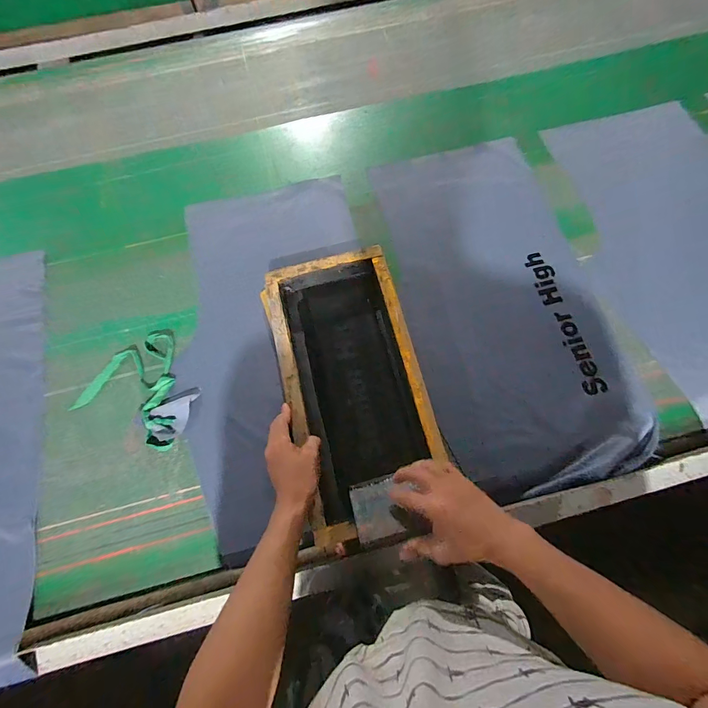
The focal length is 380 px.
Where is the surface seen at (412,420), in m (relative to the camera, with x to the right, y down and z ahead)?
(0.096, 0.109, 0.620)

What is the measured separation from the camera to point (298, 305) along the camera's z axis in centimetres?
69.4

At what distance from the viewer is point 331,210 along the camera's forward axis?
768 millimetres

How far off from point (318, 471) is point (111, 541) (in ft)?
1.149

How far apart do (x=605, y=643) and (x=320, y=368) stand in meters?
0.483

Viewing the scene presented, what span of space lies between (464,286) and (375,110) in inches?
18.49

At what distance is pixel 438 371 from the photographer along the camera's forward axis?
65.4 cm

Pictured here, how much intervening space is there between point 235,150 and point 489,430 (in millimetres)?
781

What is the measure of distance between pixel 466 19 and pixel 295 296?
37.38 inches

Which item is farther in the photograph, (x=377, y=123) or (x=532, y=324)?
(x=377, y=123)

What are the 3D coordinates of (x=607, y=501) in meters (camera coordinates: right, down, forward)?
(0.388, 0.226, 0.581)

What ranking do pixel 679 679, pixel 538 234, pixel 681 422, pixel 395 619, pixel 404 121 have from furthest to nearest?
pixel 404 121, pixel 538 234, pixel 681 422, pixel 395 619, pixel 679 679

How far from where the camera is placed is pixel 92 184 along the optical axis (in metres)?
0.830

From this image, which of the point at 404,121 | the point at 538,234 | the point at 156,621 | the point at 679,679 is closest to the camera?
the point at 679,679

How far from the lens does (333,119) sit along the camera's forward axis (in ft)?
2.828

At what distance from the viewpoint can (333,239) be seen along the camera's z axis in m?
0.749

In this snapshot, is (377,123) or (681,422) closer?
(681,422)

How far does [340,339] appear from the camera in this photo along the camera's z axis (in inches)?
26.24

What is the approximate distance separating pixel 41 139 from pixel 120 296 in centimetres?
46.0

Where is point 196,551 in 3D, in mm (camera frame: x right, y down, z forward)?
(-233, 292, 561)

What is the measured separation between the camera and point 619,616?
370 millimetres

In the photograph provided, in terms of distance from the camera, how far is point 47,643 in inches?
20.71

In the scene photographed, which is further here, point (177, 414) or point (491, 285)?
point (491, 285)
